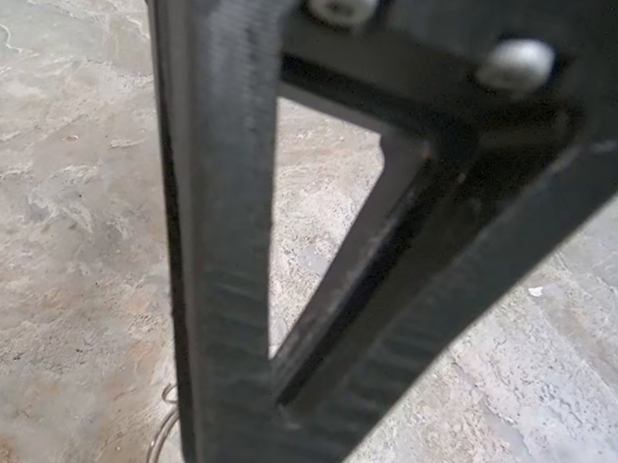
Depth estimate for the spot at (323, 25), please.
around 61 millimetres
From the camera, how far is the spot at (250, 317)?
around 66 millimetres
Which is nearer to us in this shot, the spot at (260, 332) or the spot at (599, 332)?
the spot at (260, 332)
